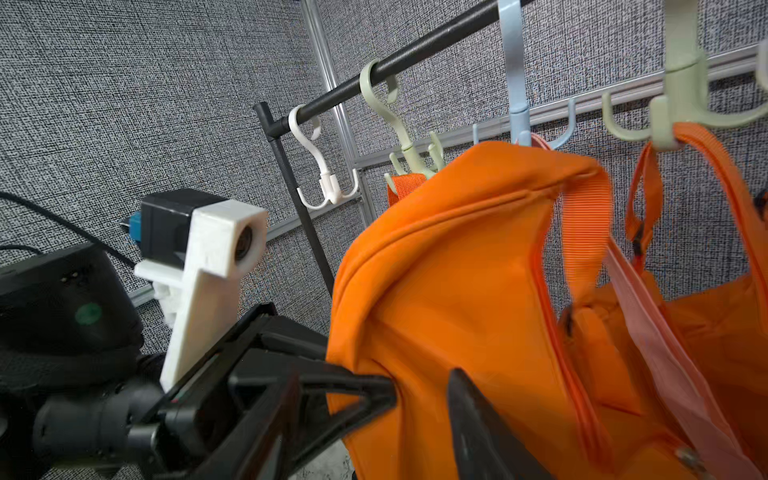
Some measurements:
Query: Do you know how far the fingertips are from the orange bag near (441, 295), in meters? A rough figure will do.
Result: 0.05 m.
